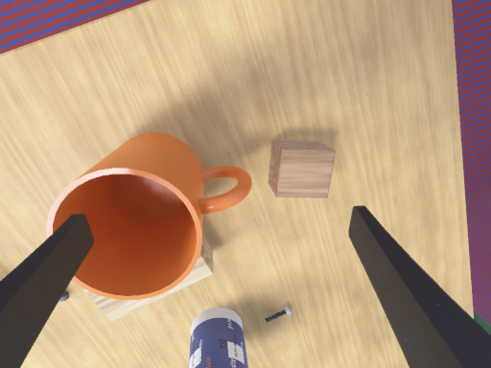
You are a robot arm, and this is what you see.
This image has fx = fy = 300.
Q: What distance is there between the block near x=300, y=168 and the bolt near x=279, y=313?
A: 17.6cm
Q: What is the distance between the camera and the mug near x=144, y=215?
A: 27.2cm
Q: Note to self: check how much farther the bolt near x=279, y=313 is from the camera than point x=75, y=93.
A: 8.9cm
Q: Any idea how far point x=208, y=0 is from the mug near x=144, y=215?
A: 18.5cm
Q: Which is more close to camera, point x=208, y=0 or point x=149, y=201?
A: point x=208, y=0
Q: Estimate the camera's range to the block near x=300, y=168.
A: 23.7cm
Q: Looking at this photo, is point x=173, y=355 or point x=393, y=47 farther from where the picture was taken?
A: point x=173, y=355
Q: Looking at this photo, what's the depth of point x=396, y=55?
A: 25.6cm
